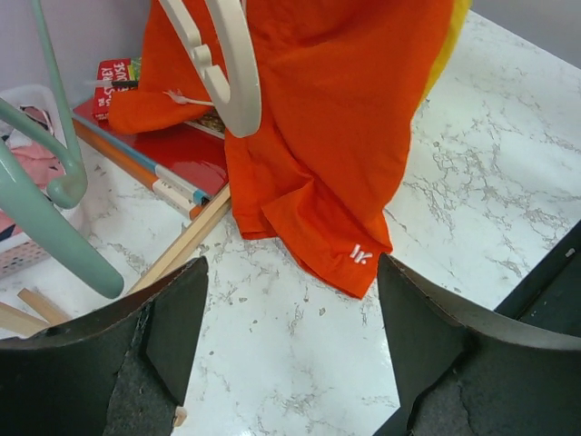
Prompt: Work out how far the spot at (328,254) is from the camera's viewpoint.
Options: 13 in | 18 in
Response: 18 in

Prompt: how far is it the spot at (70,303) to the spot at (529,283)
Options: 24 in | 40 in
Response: 24 in

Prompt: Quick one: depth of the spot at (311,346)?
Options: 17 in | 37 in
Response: 17 in

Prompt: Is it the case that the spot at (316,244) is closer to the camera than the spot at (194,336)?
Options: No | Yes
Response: No

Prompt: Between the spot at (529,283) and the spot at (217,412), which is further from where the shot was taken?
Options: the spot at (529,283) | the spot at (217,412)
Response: the spot at (529,283)

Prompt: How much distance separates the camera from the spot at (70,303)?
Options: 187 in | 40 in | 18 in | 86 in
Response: 18 in

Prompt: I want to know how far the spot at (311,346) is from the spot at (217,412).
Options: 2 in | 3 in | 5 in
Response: 5 in

